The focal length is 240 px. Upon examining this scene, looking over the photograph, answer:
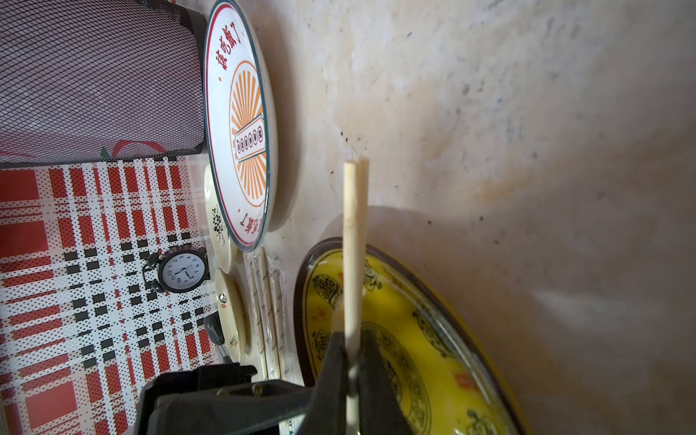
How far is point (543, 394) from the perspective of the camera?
2.95 inches

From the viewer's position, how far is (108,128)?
0.950 ft

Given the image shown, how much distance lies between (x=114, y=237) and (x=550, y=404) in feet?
3.005

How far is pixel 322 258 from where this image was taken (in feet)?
0.488

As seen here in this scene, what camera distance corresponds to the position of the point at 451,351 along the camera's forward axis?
9.2 cm

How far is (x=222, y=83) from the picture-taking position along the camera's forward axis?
0.271m

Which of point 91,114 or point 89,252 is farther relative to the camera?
point 89,252

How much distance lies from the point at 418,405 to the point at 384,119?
0.126 meters

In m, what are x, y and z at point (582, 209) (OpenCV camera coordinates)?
(0.062, -0.001, 0.065)

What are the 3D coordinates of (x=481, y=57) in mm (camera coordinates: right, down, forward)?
(43, -47, 79)

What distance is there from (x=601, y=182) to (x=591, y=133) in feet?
0.039

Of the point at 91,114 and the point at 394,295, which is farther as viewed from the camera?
the point at 91,114

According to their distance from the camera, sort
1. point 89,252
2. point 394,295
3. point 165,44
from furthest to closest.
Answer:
point 89,252 > point 165,44 > point 394,295

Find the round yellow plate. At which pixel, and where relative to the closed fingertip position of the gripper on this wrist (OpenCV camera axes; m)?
(406,327), offset (0.025, -0.002, 0.016)

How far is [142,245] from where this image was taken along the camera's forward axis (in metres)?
0.694

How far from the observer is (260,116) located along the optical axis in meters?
0.211

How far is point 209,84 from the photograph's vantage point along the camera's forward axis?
28.0cm

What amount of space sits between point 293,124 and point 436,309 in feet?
0.484
